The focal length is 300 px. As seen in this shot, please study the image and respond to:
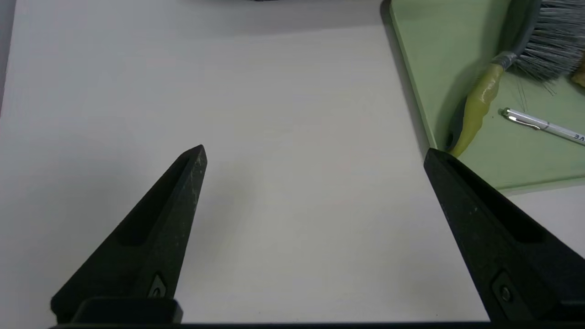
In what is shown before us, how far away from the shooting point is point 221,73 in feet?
1.048

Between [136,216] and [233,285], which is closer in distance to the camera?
[136,216]

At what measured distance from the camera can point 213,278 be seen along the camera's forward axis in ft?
0.844

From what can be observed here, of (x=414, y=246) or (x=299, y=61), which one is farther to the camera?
(x=299, y=61)

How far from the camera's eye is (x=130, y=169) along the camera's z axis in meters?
0.281

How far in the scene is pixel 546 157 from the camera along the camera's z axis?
312mm

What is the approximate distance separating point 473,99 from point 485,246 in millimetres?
266

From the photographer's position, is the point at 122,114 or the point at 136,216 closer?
the point at 136,216

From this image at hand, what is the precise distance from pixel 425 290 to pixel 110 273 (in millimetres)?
273

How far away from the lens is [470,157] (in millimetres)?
307

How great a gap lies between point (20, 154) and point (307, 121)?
0.279 meters

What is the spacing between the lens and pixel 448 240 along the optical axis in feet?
0.924

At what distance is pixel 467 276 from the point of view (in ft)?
0.895

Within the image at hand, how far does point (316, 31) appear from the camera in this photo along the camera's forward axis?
345 mm

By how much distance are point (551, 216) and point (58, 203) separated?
0.479m

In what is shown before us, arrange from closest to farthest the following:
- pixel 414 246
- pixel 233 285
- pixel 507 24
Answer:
pixel 233 285
pixel 414 246
pixel 507 24

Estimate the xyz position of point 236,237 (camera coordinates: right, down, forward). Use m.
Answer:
(-0.050, 0.065, 0.269)

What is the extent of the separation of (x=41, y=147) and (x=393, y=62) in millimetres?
377

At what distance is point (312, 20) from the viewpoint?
349 millimetres

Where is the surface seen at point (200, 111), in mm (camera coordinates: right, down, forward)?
(-95, -57, 304)

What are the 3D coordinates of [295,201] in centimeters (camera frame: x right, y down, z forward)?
(0.4, 3.3, 28.3)

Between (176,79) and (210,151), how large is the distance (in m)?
0.091

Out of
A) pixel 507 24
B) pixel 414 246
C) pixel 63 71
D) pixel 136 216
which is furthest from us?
pixel 507 24
